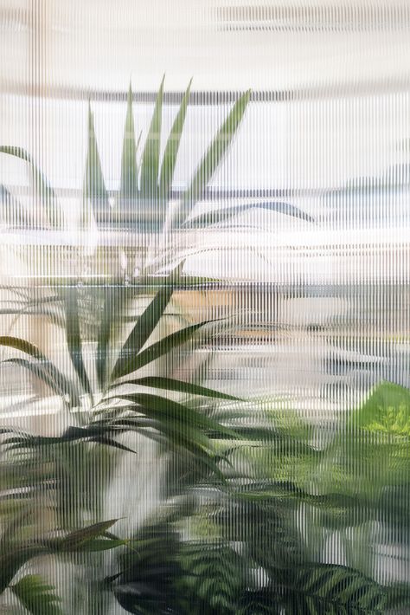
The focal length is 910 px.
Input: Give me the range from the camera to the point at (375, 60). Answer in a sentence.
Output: The camera is separated from the point at (375, 60) by 1.85m.
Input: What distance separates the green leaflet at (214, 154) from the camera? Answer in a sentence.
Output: From the viewpoint of this photo, the green leaflet at (214, 154) is 1.85m away.
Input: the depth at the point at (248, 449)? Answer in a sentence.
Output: The point at (248, 449) sits 1.85m from the camera.
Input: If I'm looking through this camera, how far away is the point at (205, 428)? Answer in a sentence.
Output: The distance from the camera to the point at (205, 428) is 1.85m.
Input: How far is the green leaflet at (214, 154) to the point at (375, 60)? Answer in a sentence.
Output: Taking depth into account, the green leaflet at (214, 154) and the point at (375, 60) are 0.38m apart.
